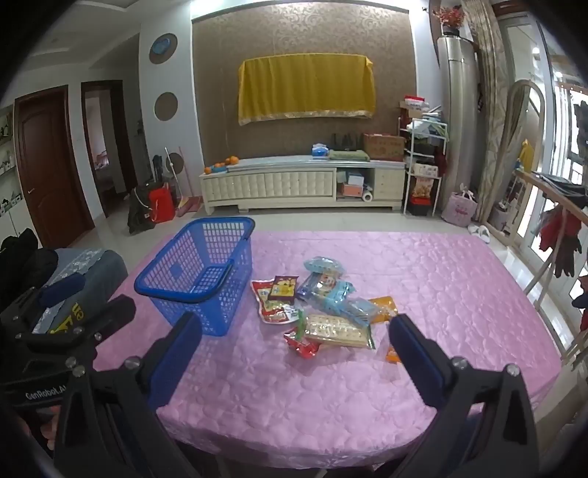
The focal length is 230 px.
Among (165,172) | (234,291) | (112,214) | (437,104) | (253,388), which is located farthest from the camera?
(112,214)

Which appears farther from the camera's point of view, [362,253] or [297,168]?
[297,168]

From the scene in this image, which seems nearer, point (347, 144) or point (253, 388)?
point (253, 388)

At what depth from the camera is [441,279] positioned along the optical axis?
0.447m

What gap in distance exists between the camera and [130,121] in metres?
2.188

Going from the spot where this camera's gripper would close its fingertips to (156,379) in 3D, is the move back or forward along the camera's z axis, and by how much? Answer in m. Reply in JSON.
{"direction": "back", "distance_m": 0.070}

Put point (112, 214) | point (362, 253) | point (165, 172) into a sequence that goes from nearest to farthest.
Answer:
point (362, 253) → point (165, 172) → point (112, 214)

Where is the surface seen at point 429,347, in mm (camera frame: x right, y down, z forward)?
(54, 39, 72)

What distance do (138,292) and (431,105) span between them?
7.555 ft

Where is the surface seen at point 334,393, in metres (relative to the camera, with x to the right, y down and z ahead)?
(0.057, 0.206, 0.272)

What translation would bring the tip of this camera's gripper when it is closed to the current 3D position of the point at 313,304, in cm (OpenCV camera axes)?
(3.5, 7.0, 29.6)

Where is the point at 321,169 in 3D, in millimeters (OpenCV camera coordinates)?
(199, -599, 1604)

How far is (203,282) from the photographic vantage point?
0.495 m

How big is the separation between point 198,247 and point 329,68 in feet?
5.743

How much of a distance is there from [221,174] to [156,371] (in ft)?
5.862

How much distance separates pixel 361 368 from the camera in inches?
11.88

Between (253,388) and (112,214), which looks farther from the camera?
(112,214)

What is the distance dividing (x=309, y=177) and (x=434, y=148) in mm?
1045

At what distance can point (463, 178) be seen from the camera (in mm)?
1430

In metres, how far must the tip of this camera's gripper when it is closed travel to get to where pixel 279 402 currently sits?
0.226

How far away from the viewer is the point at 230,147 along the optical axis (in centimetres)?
185.7

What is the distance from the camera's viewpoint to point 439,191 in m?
1.557

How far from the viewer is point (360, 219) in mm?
1628

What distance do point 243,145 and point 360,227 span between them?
1.250m

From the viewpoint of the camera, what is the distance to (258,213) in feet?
5.870

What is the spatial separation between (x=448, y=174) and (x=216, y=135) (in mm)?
2052

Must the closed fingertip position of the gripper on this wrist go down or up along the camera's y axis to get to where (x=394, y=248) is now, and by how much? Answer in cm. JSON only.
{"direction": "up", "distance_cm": 4.0}
